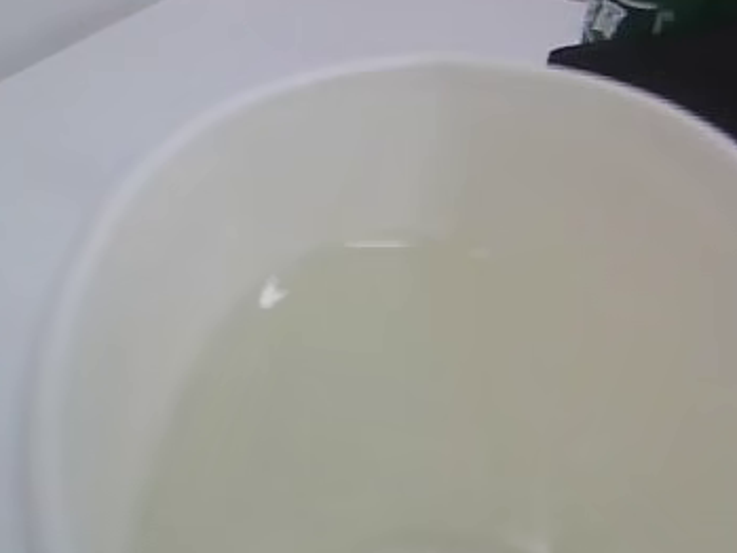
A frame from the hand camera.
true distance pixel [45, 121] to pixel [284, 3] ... 194 millimeters
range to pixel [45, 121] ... 462 millimeters
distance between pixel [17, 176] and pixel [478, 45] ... 266 millimeters
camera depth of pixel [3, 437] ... 301 millimeters
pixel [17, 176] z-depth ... 422 millimeters
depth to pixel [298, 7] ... 603 millimeters
